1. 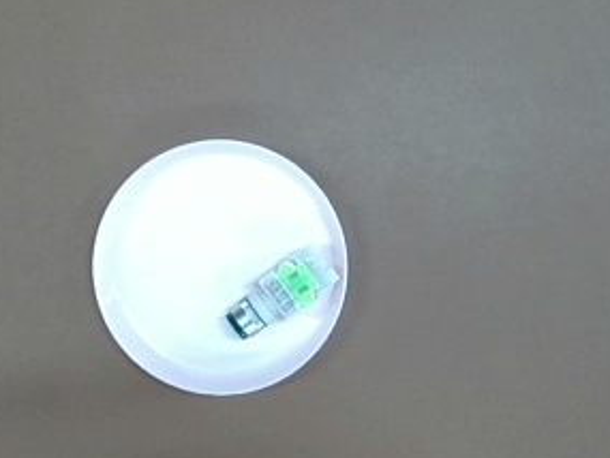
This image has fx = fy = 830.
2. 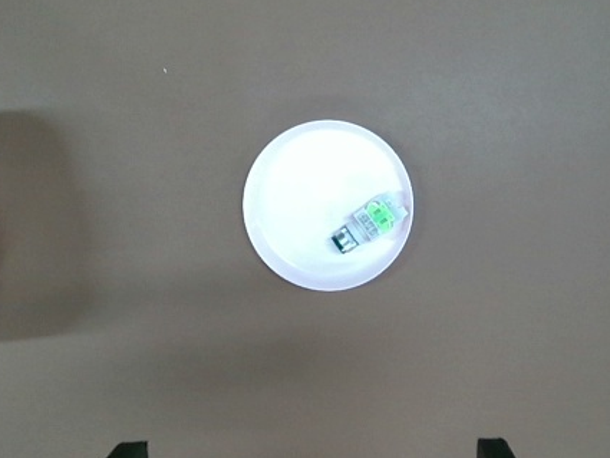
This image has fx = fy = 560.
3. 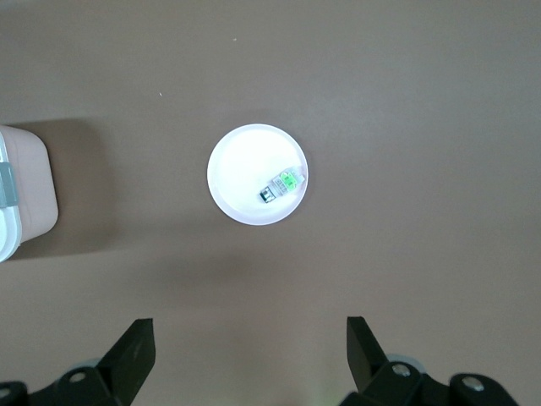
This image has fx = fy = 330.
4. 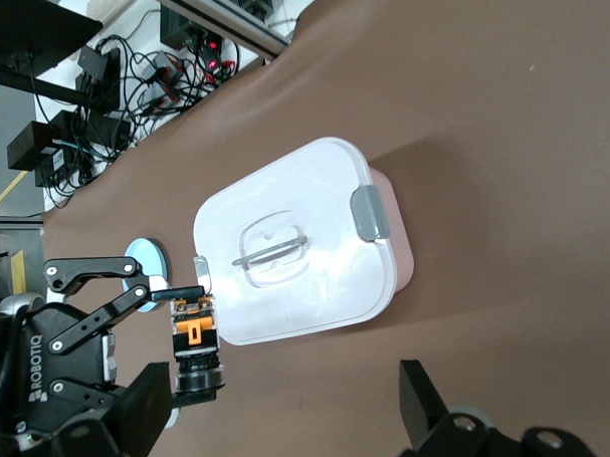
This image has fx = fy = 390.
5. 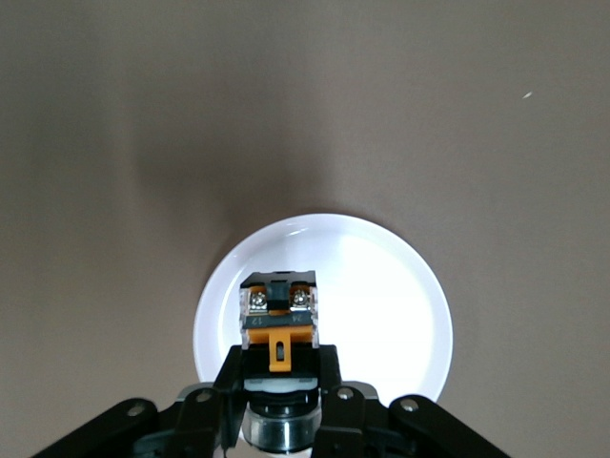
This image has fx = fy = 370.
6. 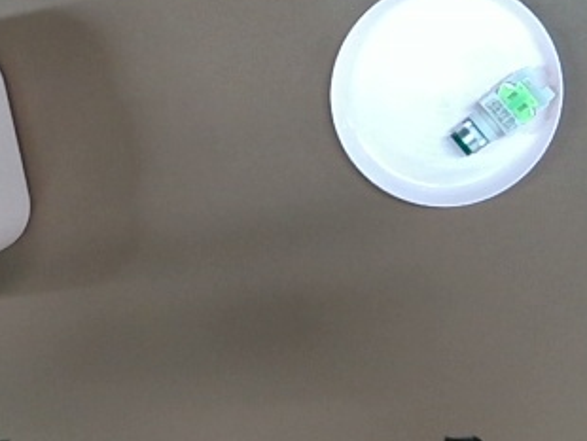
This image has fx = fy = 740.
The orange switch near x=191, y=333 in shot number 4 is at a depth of 0.321 m.
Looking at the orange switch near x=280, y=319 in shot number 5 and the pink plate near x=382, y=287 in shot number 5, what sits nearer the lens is the orange switch.
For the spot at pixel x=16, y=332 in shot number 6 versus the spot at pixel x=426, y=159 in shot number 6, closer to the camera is the spot at pixel x=426, y=159 in shot number 6.
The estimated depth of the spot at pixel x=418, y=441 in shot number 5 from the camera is 0.097 m.
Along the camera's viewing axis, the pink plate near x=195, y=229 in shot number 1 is 0.608 m out.
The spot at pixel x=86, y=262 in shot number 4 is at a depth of 0.330 m.
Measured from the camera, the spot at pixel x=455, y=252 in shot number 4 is 0.542 m away.
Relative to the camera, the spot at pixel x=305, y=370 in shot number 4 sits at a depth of 0.692 m.
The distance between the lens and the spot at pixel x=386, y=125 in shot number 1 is 0.621 m.
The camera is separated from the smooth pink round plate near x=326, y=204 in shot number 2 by 0.613 m.
